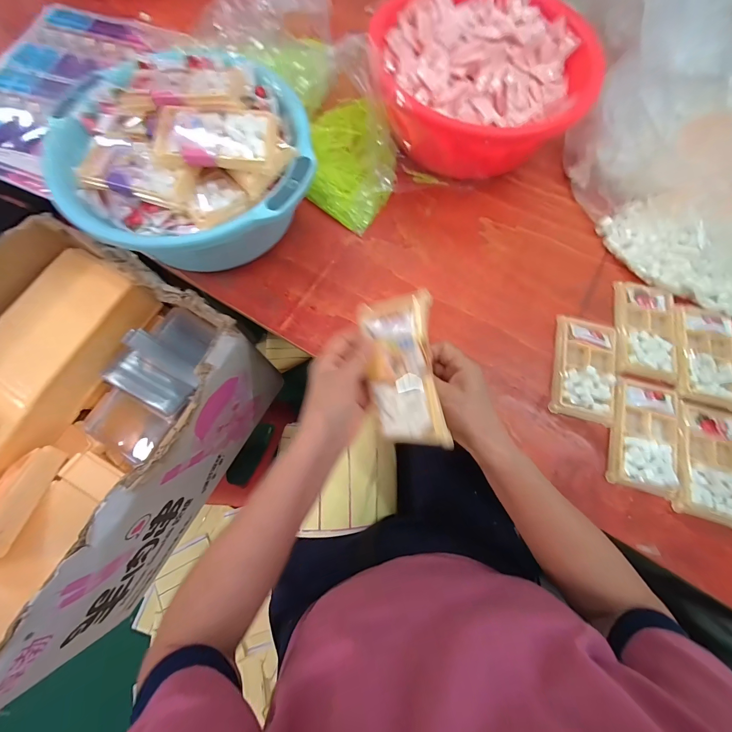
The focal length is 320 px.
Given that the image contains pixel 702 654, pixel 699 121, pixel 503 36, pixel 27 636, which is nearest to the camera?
pixel 702 654

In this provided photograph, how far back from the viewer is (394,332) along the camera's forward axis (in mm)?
300

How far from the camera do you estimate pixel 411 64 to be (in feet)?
1.530

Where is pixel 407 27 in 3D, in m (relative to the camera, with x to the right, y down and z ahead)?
(0.060, -0.493, 0.466)

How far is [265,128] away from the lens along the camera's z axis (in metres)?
0.369

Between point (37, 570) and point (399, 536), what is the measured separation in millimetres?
474

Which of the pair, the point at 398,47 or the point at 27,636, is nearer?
the point at 27,636

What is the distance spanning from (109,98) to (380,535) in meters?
0.650

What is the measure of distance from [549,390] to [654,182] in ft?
1.131

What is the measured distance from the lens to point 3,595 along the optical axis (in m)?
0.399

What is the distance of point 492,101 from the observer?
17.95 inches

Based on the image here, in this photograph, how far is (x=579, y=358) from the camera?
1.403 feet

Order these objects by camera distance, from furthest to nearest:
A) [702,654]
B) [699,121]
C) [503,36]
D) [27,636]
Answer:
[503,36] > [699,121] > [27,636] > [702,654]

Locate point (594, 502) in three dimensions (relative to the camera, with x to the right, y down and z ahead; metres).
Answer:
(0.273, 0.163, 0.383)

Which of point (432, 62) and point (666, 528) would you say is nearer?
point (666, 528)

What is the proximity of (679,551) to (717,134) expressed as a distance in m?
0.500

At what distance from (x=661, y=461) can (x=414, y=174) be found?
1.710 feet

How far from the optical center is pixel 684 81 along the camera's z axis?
401 mm

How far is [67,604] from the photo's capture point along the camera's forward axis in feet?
1.229

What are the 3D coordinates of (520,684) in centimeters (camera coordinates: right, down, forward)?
(9.7, 20.0, 20.1)

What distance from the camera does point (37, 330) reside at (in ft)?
1.505

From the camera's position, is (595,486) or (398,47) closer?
(595,486)

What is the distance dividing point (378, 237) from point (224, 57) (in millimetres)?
298
